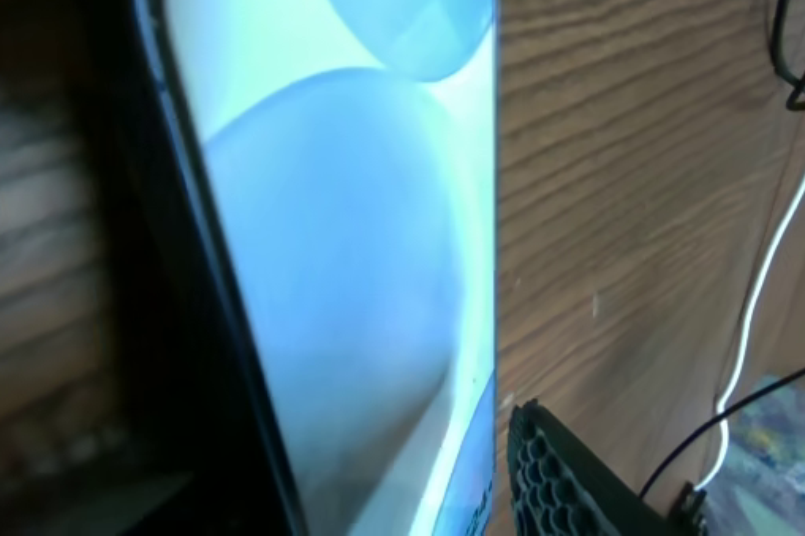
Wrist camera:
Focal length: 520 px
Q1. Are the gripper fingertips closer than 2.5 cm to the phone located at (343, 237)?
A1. no

